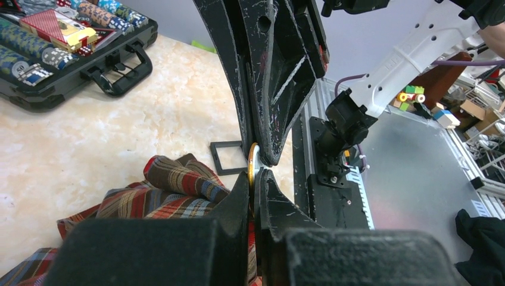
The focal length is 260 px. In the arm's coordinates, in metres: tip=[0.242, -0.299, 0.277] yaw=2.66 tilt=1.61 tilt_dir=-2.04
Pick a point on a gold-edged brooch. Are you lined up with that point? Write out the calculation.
Gold-edged brooch: at (252, 162)
Where the gripper would land if lowered vertically: below the image
Offset right in the image ≈ -0.005 m
Offset up in the image ≈ 0.002 m
Image right, in the arm's axes = (cos(yaw), sin(yaw)) = (cos(2.66), sin(2.66)) = (-0.886, 0.463)
Image up, in the arm's axes = (-sin(yaw), cos(yaw)) = (-0.463, -0.886)
Move = offset right × image right + offset up × image up = -0.005 × (-0.886, 0.463) + 0.002 × (-0.463, -0.886) = (0.004, -0.004) m
Goal = tip + move = (0.242, -0.299) + (0.004, -0.004) = (0.246, -0.303) m
Distance to move = √(0.004² + (-0.004)²) = 0.006 m
Lined up (within 0.02 m)? 0.006 < 0.02, so yes
